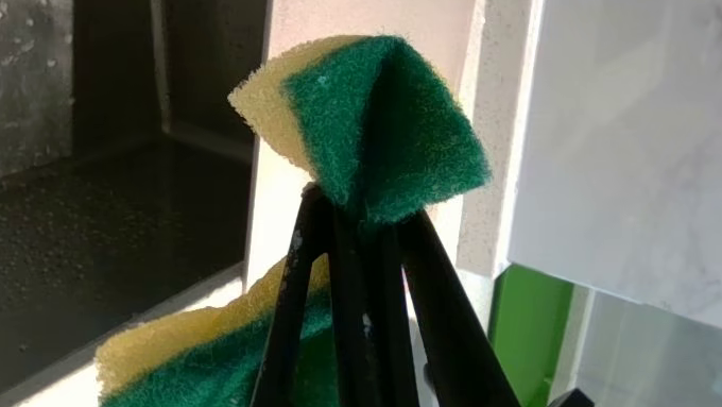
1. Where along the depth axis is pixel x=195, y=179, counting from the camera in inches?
20.8
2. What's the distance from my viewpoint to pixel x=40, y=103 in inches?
19.6
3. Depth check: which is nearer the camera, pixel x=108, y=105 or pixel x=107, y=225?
pixel x=107, y=225
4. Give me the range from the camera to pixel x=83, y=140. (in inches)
21.0
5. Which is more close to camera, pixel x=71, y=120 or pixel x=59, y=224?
pixel x=59, y=224
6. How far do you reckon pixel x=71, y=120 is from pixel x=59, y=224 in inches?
4.3
